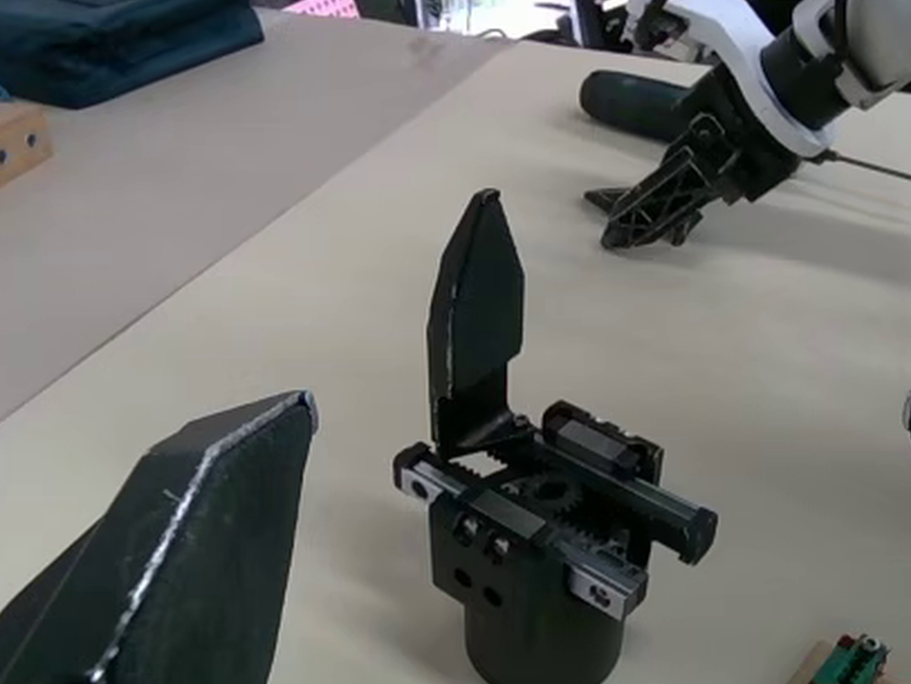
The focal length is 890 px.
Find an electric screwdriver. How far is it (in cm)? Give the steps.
Position in the image: (647, 99)
Opposite edges: (626, 134), (640, 77)
Apparent size = sqrt((640 - 626)**2 + (134 - 77)**2) = 59 px
True size ~ 3.9 cm
Depth = focal length * true size / apparent size = 890 * 3.9 / 59 = 58.8 cm
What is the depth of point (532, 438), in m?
0.242
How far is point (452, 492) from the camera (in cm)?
22.8
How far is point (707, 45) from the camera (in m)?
0.431
